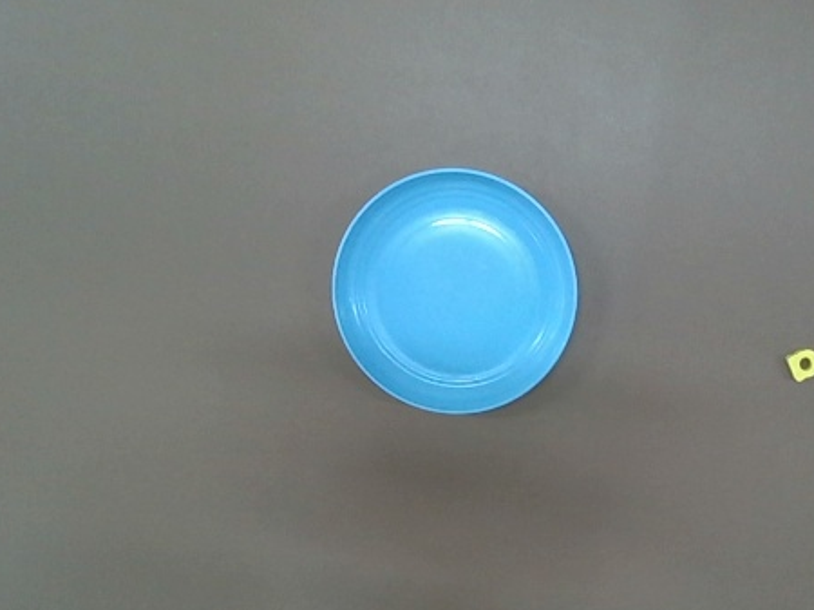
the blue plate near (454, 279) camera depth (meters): 0.577
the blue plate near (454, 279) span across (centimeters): 19.5
